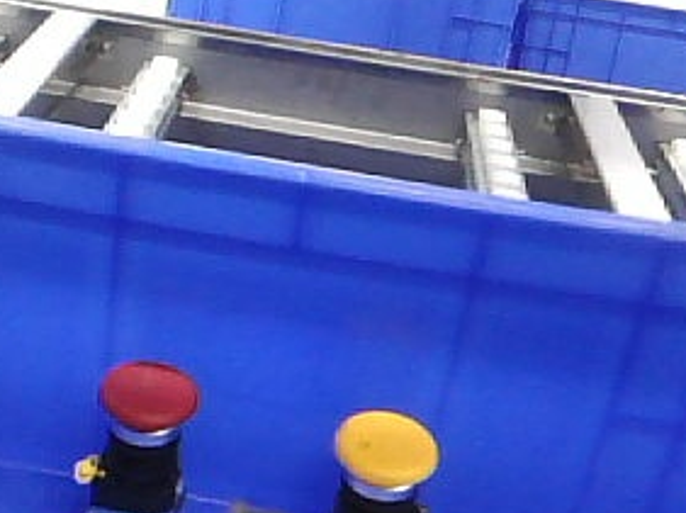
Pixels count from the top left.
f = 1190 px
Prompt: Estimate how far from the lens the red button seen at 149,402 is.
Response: 427mm.

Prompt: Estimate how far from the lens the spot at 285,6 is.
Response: 1205mm.

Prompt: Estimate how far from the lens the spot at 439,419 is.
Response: 467mm.

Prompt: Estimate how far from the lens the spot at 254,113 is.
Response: 1033mm.

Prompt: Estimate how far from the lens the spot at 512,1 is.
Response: 1211mm.

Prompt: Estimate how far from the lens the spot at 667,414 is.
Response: 461mm.

